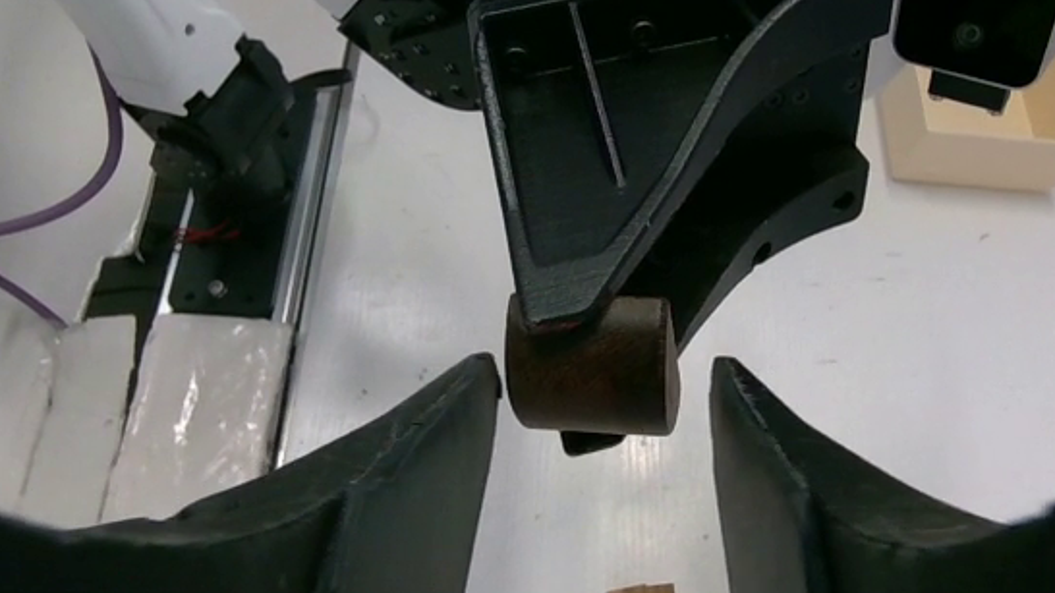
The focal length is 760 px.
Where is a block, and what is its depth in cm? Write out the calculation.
Location: (590, 366)
Edge pixels: (505, 367), (677, 367)
Size in the image = 677 - 505 = 172 px
True size ~ 3.2 cm
Distance from the camera = focal length * true size / size in the image = 760 * 3.2 / 172 = 14.1 cm
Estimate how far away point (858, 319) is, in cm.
59.0
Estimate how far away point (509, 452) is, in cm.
51.4
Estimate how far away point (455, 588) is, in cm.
11.7
